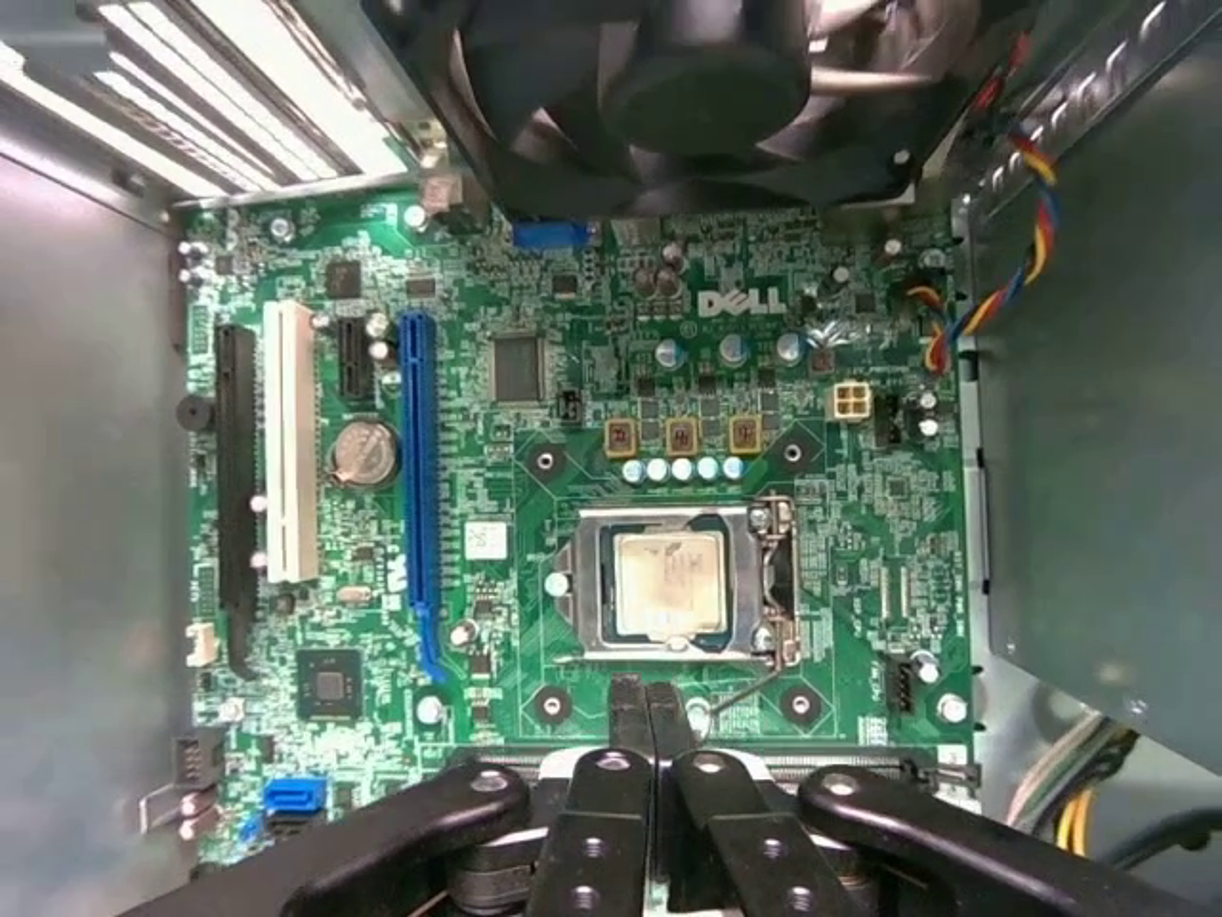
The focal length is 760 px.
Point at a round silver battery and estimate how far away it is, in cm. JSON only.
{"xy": [363, 451], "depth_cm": 23.7}
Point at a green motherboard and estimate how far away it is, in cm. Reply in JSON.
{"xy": [573, 287], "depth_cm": 23.6}
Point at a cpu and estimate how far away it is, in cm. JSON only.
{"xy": [669, 585], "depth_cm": 22.6}
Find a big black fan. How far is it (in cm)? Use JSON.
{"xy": [669, 94], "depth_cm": 12.8}
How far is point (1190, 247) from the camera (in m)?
0.133
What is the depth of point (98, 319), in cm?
22.1
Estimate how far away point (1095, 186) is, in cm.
16.3
